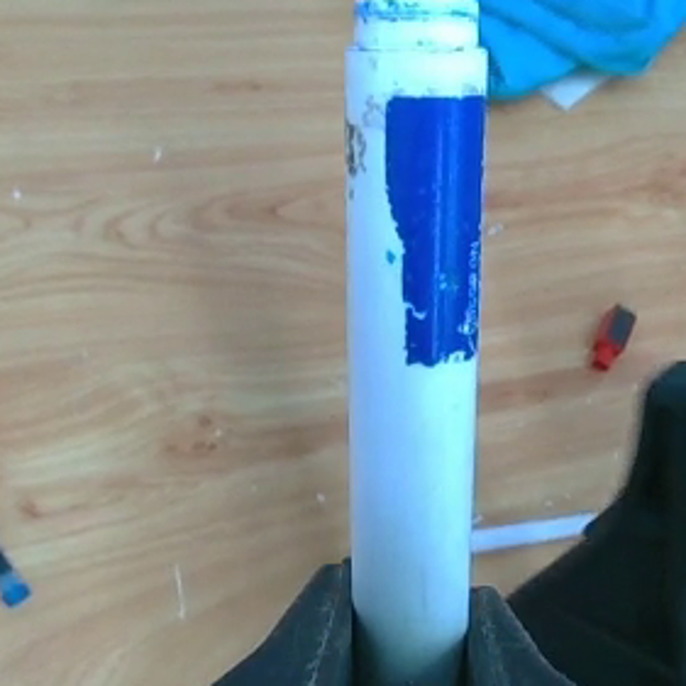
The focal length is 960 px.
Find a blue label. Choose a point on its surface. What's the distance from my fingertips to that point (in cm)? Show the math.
Where the fingertips would meet: at (412, 593), depth: about 14.9 cm
Blue label: at (433, 130), depth: about 9.4 cm
Ahead = object depth - fingertip depth = 9.4 - 14.9 = -5.5 cm
Right of the fingertips: about 0.2 cm
Down from the fingertips: about -5.2 cm
Distance = sqrt(ahead^2 + right^2 + down^2) = sqrt((-5.5)^2 + 0.2^2 + (-5.2)^2) = 7.6 cm
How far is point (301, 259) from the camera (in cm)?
43.9
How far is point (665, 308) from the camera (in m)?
0.497
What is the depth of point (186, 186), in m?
0.432
